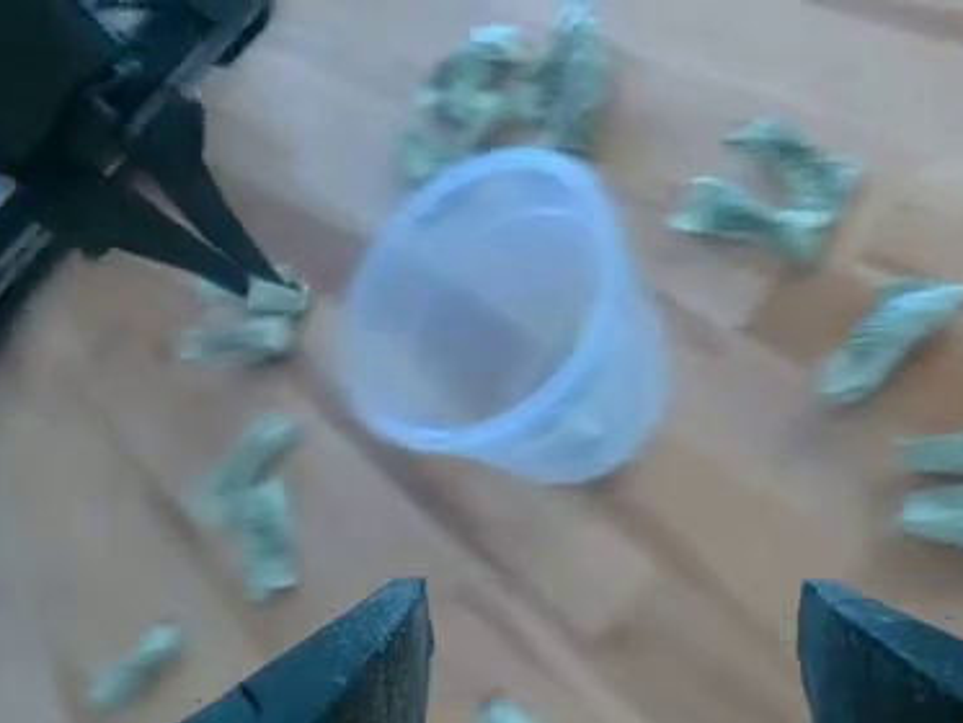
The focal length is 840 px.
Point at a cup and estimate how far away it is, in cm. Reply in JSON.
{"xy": [494, 311], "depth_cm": 34.1}
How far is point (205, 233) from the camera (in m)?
0.32
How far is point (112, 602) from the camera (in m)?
0.44
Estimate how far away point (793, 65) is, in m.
0.34
